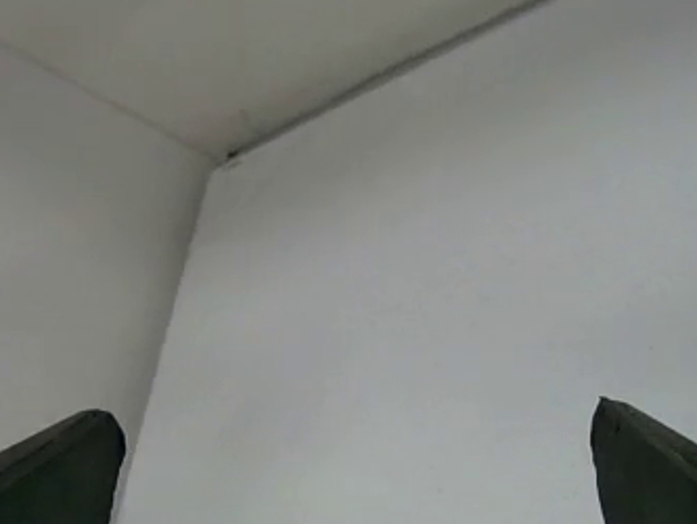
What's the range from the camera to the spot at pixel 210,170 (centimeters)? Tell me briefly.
The z-distance from the camera to the spot at pixel 210,170 is 115.6 centimeters.

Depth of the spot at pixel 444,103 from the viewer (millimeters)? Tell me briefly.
The depth of the spot at pixel 444,103 is 792 millimeters.

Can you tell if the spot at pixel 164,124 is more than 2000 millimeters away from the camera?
No.

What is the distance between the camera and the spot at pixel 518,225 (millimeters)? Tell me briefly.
From where the picture was taken, the spot at pixel 518,225 is about 649 millimeters away.

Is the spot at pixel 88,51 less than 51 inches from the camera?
Yes.

